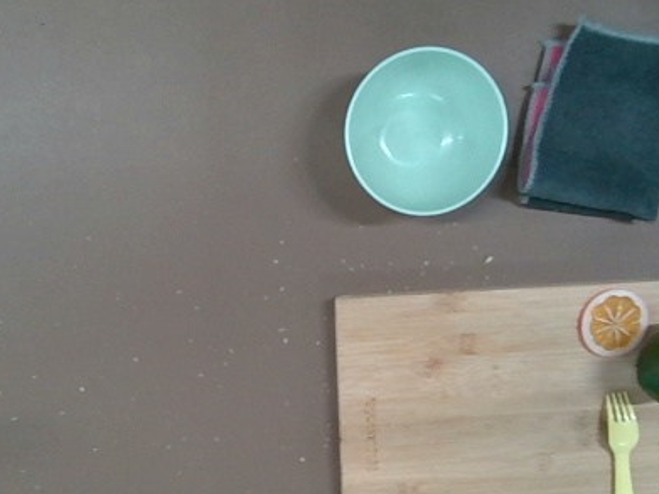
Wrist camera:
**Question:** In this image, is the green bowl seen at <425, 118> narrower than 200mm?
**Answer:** yes

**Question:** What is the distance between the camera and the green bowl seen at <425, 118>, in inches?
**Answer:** roughly 20.0in

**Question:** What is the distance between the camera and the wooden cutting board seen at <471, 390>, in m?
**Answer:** roughly 0.555m

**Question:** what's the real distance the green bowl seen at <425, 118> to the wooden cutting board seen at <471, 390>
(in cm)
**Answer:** roughly 22.7cm

